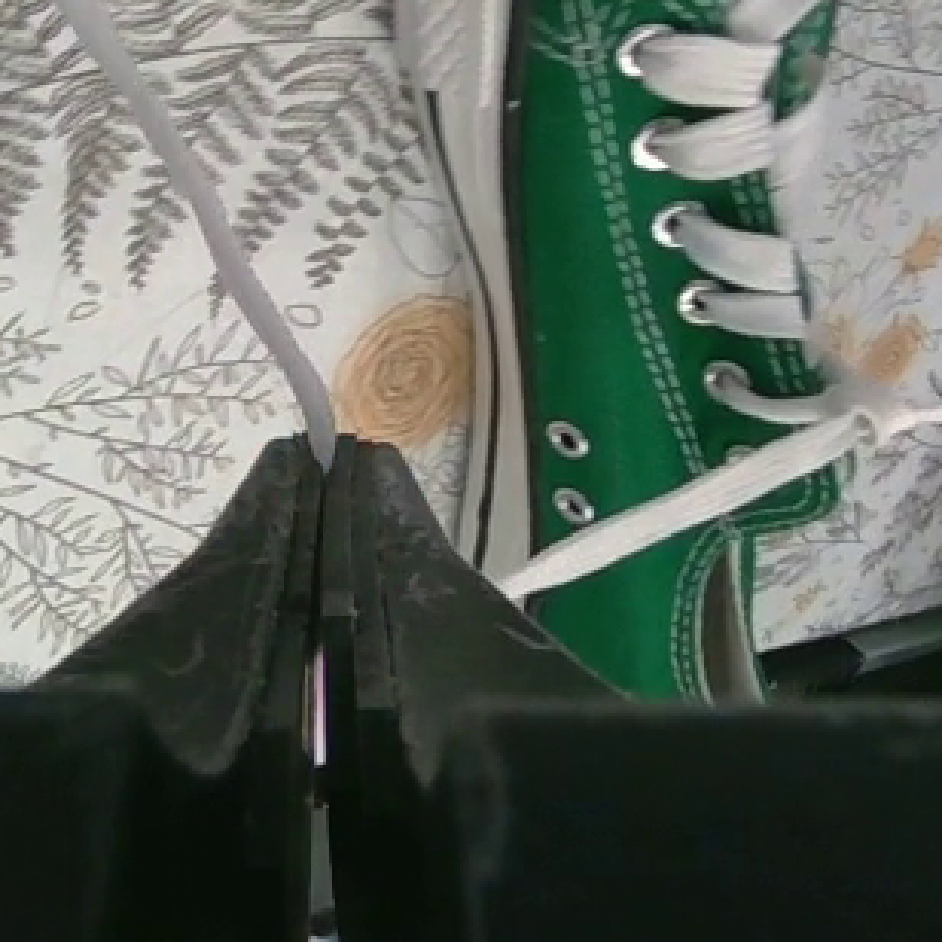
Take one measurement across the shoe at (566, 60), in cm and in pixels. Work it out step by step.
Physical size ≈ 7.2 cm
Edge pixels: (405, 46), (815, 83)
Apparent size = √((815 - 405)² + (83 - 46)²) = 412 px
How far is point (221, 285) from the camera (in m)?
0.238
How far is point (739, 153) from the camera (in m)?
0.216
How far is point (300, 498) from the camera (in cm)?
11.8
